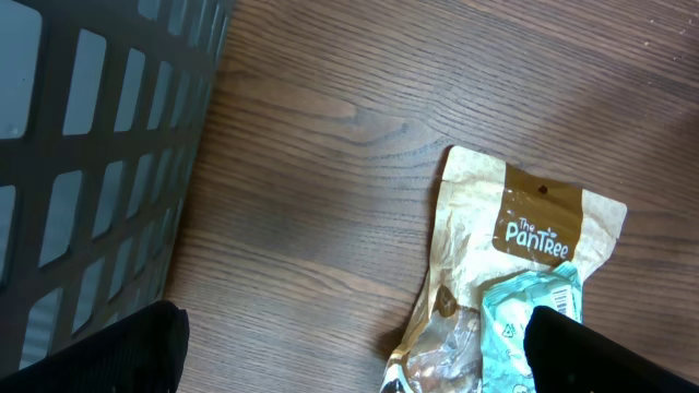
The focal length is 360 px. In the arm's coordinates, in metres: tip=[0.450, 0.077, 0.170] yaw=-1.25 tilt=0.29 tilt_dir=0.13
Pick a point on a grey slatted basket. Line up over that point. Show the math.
Grey slatted basket: at (85, 245)
Where the gripper would land: (337, 203)
Gap right in the picture: about -0.091 m
Gap up in the picture: about 0.011 m (measured parallel to the ground, though from here the point appears below the landing spot)
Picture right, in the arm's axes = (cos(yaw), sin(yaw)) = (cos(-1.25), sin(-1.25)) = (0.315, -0.949)
Picture up, in the arm's axes = (-sin(yaw), cos(yaw)) = (0.949, 0.315)
Move = gap right * picture right + gap up * picture up = -0.091 * (0.315, -0.949) + 0.011 * (0.949, 0.315) = (-0.018, 0.090) m
Goal = tip + move = (0.450, 0.077) + (-0.018, 0.090) = (0.432, 0.167) m
Length of the move = sqrt((-0.018)^2 + 0.090^2) = 0.092 m
Lined up before the move (within 0.02 m)? 0.092 >= 0.02, so no
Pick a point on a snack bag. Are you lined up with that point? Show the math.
Snack bag: at (520, 223)
Where the gripper would land: (337, 203)
Gap right in the picture: about 0.129 m
Gap up in the picture: about -0.009 m
Picture right, in the arm's axes = (cos(yaw), sin(yaw)) = (cos(-1.25), sin(-1.25)) = (0.315, -0.949)
Picture up, in the arm's axes = (-sin(yaw), cos(yaw)) = (0.949, 0.315)
Move = gap right * picture right + gap up * picture up = 0.129 * (0.315, -0.949) + (-0.009) * (0.949, 0.315) = (0.032, -0.125) m
Goal = tip + move = (0.450, 0.077) + (0.032, -0.125) = (0.482, -0.048) m
Length of the move = sqrt(0.032^2 + (-0.125)^2) = 0.129 m
Lined up (within 0.02 m)? 0.129 >= 0.02, so no
